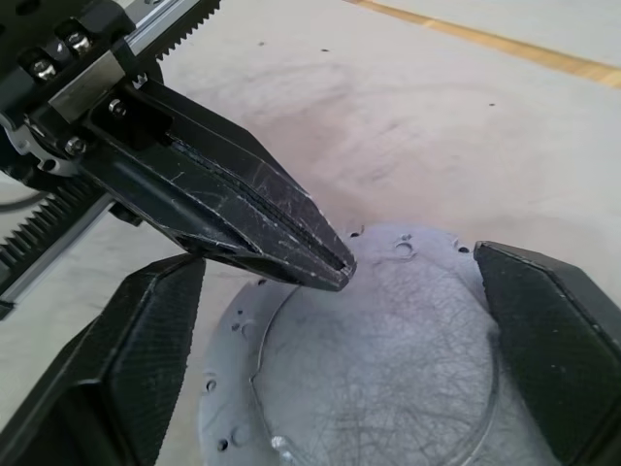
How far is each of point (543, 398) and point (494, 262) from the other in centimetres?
3.0

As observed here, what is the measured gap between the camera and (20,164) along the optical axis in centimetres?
9.0

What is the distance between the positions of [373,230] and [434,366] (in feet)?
0.133

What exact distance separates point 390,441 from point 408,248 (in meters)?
0.048

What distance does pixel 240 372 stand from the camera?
9.2cm

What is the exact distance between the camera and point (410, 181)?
0.163 metres

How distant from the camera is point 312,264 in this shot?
86 millimetres

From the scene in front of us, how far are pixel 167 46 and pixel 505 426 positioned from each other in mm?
117

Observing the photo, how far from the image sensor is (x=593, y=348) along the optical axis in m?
0.061

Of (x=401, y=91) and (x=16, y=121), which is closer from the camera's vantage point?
(x=16, y=121)

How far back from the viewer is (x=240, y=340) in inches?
3.78

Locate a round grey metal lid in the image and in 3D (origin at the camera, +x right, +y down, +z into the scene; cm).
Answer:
(388, 368), at (1.8, 3.1, 8.6)

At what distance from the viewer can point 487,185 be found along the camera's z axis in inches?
5.94

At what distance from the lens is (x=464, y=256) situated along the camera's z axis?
102 mm

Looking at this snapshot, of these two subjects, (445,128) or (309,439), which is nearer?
(309,439)

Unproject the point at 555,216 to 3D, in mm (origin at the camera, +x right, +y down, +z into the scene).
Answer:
(88, -5, 134)

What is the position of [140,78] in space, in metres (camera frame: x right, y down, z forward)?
(-0.043, -0.039, 0.097)
